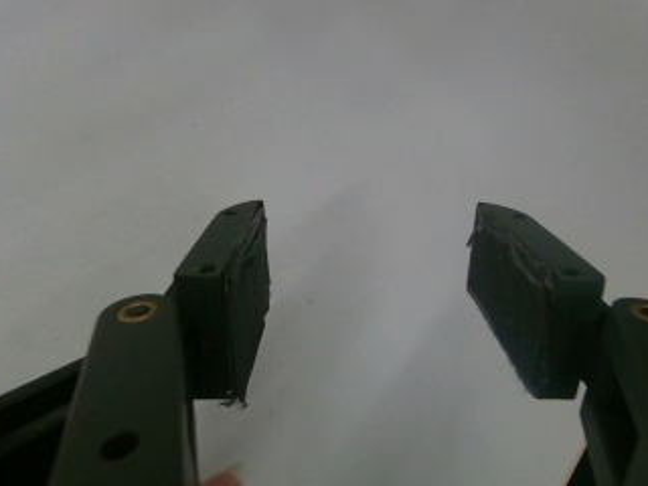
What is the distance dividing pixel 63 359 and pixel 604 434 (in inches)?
5.35

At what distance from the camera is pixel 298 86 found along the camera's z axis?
18.0 cm

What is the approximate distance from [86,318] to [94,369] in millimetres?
83

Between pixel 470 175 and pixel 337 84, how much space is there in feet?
0.220

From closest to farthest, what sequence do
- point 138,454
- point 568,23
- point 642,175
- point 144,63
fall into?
1. point 138,454
2. point 144,63
3. point 642,175
4. point 568,23

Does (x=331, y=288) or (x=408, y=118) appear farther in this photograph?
(x=408, y=118)

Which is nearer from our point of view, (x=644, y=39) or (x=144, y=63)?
(x=144, y=63)

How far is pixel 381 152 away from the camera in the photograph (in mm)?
175

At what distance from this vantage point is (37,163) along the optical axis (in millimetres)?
150

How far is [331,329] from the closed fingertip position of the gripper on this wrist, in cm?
5.2

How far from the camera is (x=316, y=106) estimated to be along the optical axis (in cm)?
17.8

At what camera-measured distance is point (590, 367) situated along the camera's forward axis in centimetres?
7.3

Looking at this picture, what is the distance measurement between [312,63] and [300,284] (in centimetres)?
9.6

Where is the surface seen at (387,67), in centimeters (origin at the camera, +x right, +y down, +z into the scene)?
(2.8, -7.7, 19.1)

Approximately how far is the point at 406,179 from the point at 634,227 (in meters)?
0.105

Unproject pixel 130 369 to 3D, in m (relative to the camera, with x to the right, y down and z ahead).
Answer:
(-0.027, 0.018, 0.063)

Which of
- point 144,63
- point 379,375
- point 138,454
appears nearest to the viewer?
point 138,454

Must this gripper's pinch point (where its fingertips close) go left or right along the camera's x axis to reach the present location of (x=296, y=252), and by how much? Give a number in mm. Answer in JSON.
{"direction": "left", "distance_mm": 19}

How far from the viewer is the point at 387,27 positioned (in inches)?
7.85

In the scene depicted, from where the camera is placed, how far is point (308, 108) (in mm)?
177

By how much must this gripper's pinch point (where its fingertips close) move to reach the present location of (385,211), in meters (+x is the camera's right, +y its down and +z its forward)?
(0.014, -0.007, 0.059)

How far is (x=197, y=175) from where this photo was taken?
6.24 inches

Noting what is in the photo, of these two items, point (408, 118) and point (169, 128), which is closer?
point (169, 128)

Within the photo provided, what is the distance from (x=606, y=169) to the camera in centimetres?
19.3

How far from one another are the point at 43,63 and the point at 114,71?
0.079 feet

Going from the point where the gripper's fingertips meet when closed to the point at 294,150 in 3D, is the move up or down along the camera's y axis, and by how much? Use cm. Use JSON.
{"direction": "up", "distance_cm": 3.1}

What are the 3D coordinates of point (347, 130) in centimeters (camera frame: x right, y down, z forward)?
(1.0, -4.5, 17.6)
